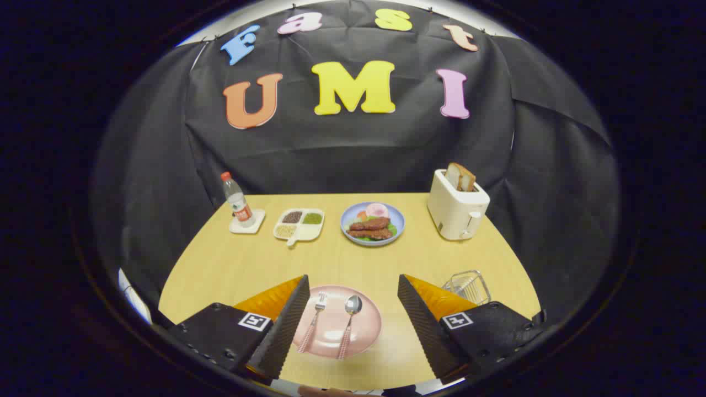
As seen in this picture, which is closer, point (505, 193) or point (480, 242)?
point (480, 242)

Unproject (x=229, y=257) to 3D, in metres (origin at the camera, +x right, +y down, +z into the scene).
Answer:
(-0.372, 0.182, 0.391)

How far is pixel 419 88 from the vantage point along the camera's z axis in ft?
1.949

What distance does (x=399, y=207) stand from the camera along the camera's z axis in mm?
609

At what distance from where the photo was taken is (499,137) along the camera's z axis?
2.277 ft

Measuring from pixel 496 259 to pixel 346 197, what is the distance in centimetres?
57.2

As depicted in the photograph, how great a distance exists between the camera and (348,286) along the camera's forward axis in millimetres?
355

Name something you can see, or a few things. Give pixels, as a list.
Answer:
- pink plate (361, 344)

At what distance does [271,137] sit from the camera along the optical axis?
2.322 feet

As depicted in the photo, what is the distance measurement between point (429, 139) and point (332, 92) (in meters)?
0.505

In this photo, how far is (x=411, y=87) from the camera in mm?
596

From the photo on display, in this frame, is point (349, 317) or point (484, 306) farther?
point (349, 317)

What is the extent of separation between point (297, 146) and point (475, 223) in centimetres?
77.6

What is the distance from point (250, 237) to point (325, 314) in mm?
350

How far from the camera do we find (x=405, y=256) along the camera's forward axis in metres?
0.428

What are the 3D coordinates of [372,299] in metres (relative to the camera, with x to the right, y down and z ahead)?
(0.030, 0.238, 0.326)

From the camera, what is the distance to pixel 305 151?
2.494ft

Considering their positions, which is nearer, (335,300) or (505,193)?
(335,300)
